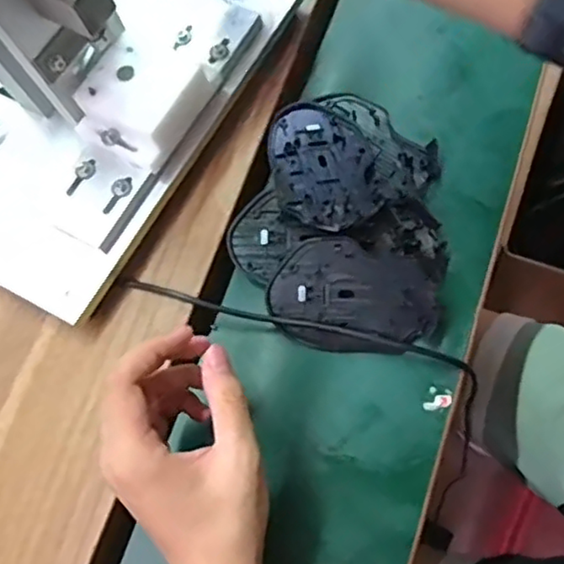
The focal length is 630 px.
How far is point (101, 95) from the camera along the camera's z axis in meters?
0.419

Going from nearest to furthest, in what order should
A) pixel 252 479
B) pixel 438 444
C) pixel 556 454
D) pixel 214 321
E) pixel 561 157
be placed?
pixel 252 479, pixel 438 444, pixel 214 321, pixel 556 454, pixel 561 157

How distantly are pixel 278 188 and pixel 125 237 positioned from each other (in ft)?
0.355

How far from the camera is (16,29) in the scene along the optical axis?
1.231 ft

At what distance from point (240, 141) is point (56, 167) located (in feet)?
0.414

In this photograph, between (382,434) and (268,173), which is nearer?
(382,434)

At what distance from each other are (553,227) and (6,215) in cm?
66.4

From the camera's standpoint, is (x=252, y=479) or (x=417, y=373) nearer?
(x=252, y=479)

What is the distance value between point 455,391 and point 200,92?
26.0cm

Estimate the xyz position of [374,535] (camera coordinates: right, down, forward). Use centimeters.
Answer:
(5.9, 16.0, 38.6)

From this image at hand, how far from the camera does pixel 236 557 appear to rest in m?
0.321

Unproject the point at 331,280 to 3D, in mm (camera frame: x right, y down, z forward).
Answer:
(35, 0, 430)

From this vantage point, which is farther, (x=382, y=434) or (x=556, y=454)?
(x=556, y=454)

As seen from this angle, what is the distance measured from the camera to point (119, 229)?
42.6cm

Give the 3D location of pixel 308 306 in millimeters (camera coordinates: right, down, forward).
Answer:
(19, 17, 431)

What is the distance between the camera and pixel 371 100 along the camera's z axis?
19.52 inches

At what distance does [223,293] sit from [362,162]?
140 millimetres

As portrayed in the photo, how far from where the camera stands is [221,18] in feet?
1.544

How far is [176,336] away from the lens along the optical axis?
1.120 ft

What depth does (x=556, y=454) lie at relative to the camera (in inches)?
20.64

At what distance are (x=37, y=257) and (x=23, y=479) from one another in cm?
14.0

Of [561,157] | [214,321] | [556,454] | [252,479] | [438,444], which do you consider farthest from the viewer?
[561,157]

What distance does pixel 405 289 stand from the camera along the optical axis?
1.382 ft
